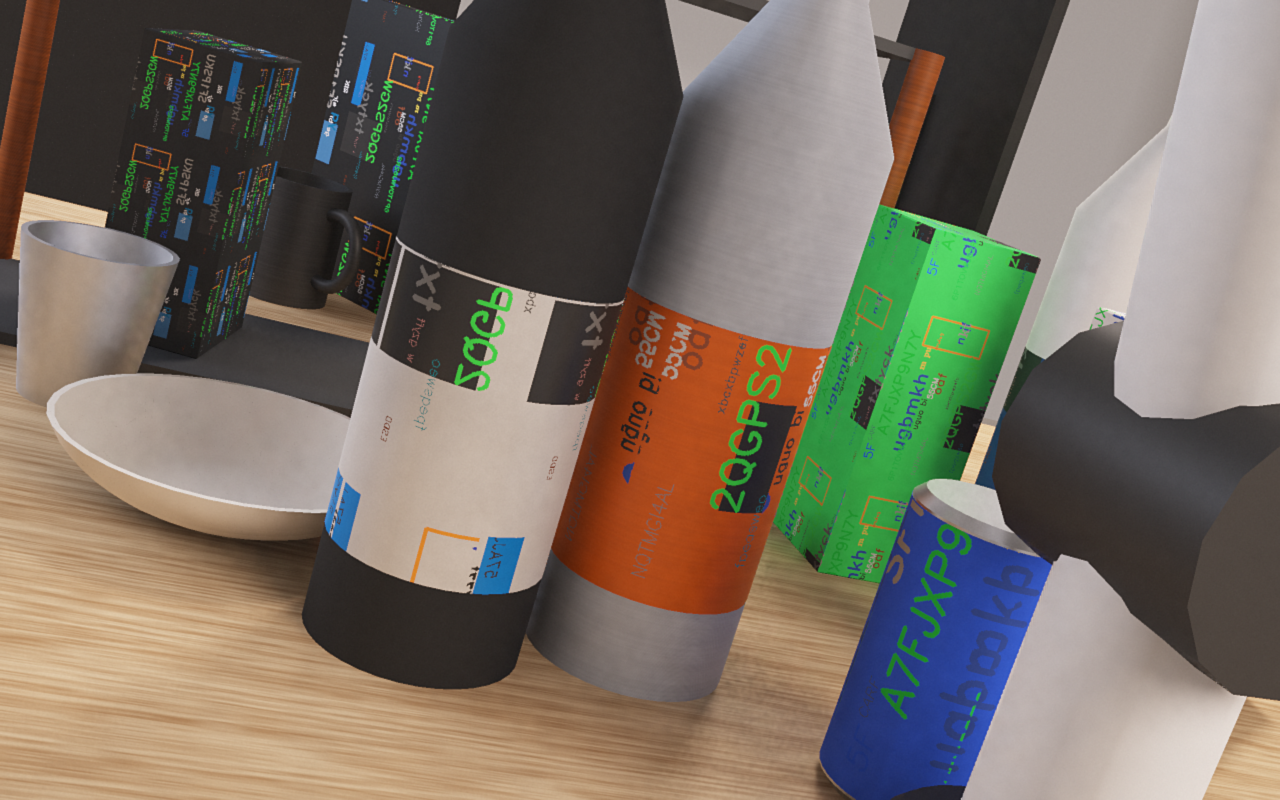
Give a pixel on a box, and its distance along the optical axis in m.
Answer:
(202, 173), 0.770 m

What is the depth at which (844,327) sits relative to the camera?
80.4 cm

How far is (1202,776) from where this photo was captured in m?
0.40

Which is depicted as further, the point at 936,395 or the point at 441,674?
the point at 936,395

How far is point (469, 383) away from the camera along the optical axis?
48.4cm

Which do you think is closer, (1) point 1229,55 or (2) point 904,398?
(1) point 1229,55

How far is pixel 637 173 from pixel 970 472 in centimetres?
72.1

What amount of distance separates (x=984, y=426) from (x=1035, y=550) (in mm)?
932

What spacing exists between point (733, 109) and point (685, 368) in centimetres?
9.8

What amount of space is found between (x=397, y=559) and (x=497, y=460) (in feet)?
0.17

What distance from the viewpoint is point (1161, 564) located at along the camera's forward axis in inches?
14.40

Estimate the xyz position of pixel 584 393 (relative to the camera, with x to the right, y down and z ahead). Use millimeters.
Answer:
(-20, -2, 509)

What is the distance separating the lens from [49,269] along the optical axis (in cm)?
65.0

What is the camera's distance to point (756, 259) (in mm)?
514

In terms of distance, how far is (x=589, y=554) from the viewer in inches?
21.74

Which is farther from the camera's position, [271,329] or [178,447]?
[271,329]

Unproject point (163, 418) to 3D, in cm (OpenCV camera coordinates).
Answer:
(-22.9, 0.9, 66.2)

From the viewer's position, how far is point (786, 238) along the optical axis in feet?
1.68
